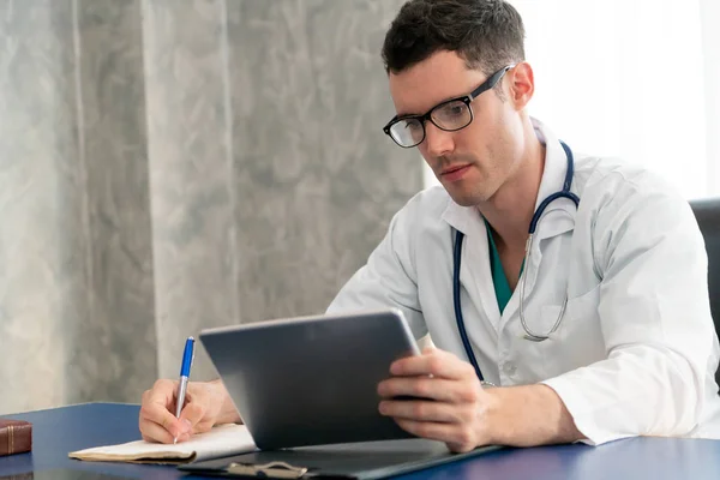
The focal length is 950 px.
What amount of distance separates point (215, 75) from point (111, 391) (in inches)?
48.9

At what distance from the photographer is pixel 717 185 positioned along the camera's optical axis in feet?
7.77

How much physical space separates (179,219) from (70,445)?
2.11 meters

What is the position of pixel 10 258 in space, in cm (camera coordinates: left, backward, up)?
(124, -337, -7)

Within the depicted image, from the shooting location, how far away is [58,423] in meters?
1.62

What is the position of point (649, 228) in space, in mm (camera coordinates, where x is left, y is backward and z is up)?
(-442, -1446, 17)

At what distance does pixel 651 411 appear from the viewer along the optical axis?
4.00 feet

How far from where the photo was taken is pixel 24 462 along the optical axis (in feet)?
4.11

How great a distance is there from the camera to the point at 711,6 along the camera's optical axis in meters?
2.36

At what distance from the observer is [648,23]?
246 centimetres

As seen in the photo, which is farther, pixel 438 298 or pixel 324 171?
pixel 324 171

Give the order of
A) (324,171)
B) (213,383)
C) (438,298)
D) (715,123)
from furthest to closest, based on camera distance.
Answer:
(324,171) → (715,123) → (438,298) → (213,383)

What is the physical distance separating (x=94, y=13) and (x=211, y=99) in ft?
1.79

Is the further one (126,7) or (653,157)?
(126,7)

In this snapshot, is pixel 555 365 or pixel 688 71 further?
pixel 688 71

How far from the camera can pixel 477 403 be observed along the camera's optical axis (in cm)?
108

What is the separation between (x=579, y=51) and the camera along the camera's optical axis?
2.61 meters

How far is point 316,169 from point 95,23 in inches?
41.0

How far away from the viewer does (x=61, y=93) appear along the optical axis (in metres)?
3.54

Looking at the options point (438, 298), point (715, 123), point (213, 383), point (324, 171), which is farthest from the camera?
point (324, 171)

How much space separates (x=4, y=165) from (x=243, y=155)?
0.84 m

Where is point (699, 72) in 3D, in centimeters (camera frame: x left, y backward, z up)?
(-85, -238, 42)

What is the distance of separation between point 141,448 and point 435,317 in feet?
2.27
